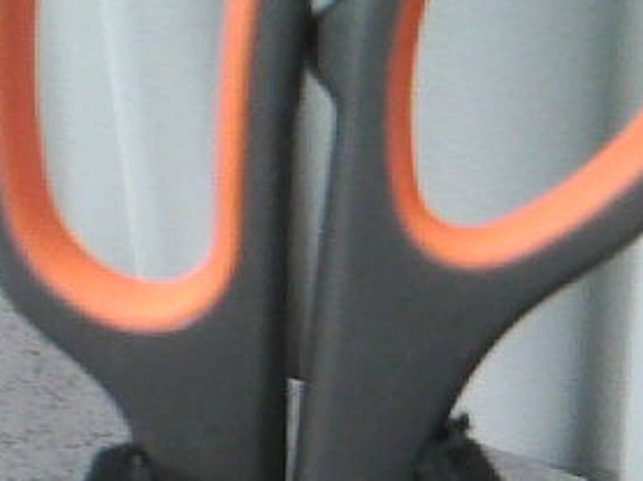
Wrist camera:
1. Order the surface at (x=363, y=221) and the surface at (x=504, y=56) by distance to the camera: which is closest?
the surface at (x=363, y=221)
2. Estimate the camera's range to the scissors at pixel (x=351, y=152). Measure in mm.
107 mm
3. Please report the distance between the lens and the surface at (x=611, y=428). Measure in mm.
471 mm
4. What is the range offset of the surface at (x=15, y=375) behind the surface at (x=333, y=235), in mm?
408 mm
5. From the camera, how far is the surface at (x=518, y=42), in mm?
417 mm
